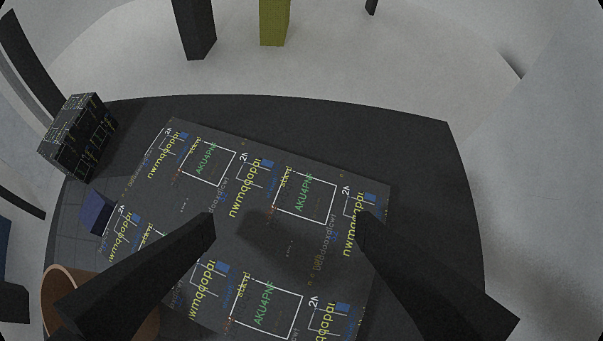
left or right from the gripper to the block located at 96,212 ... left
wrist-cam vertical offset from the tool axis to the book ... 16 mm down
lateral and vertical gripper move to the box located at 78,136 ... 261 mm to the left / 72 mm up
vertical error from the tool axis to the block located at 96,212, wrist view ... 4 mm down
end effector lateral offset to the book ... 17 mm to the left
